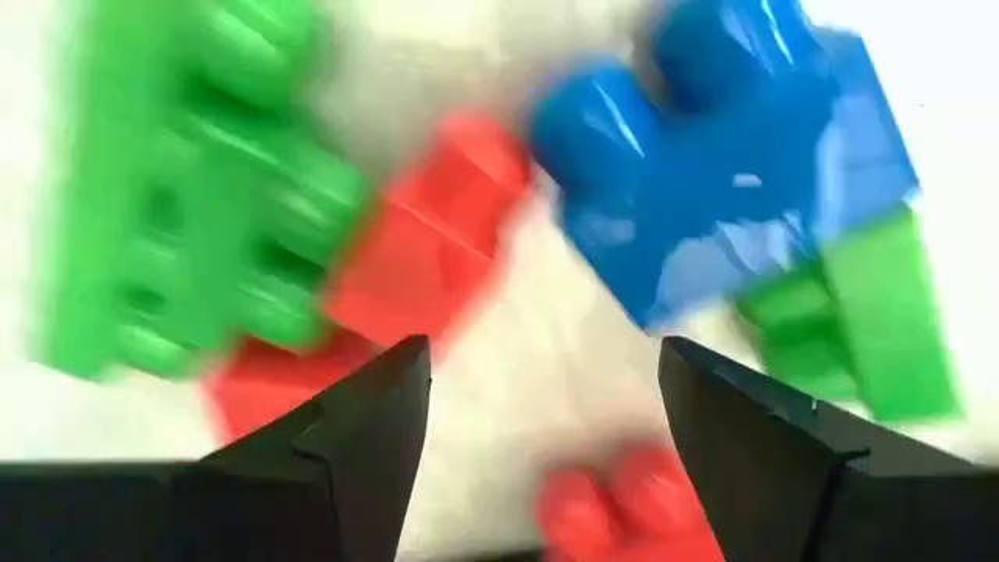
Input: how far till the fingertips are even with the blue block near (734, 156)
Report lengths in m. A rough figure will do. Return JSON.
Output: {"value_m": 0.01}
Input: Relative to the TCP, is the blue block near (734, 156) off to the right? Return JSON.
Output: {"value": true}
